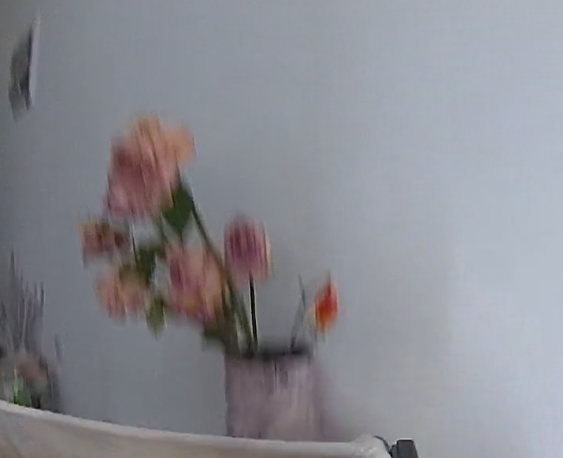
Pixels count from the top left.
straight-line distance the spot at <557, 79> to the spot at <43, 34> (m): 1.76
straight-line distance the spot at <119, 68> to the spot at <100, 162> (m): 0.24
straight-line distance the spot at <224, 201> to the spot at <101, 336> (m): 0.73
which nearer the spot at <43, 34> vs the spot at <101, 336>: spot at <101, 336>
